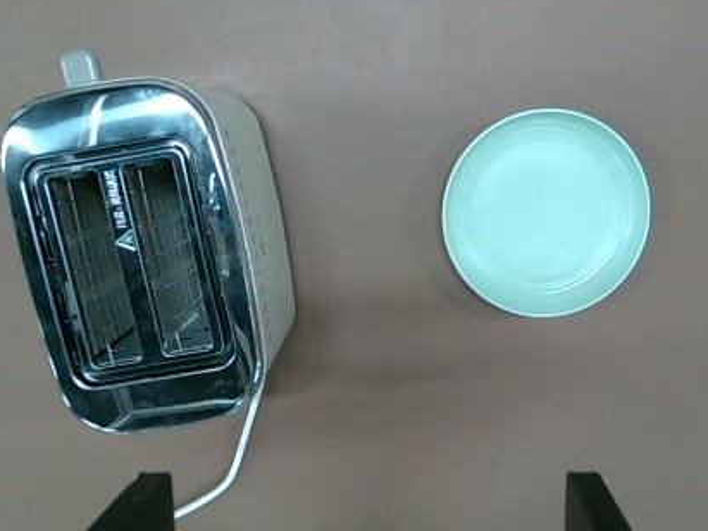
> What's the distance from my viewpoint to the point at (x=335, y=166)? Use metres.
0.64 m.
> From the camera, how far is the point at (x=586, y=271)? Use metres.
0.64 m.
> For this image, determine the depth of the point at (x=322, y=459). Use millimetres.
698 mm.
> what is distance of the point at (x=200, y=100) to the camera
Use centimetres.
46 cm.
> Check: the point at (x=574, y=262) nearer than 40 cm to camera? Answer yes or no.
No.
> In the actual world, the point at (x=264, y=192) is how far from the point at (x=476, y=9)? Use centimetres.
26 cm.
